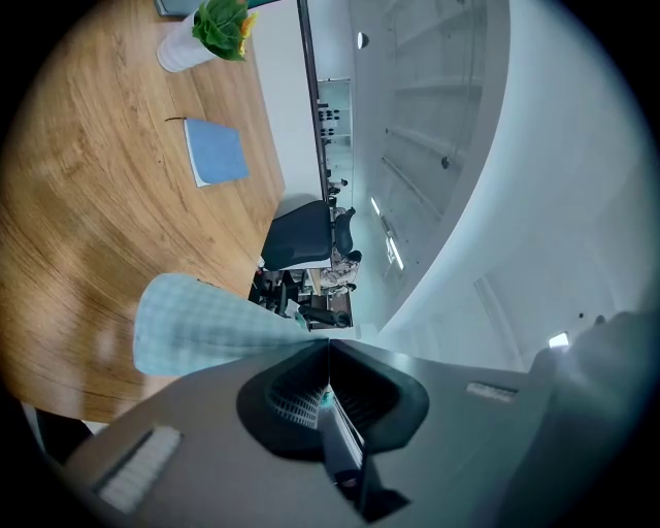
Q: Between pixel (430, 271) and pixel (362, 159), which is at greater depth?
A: pixel (362, 159)
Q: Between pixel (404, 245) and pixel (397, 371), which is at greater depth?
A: pixel (404, 245)
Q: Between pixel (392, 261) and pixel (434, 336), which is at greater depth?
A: pixel (392, 261)
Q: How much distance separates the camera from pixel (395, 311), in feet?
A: approximately 9.4 ft
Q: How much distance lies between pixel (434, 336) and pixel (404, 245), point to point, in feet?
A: approximately 8.3 ft
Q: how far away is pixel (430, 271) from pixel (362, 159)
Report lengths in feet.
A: approximately 16.1 ft
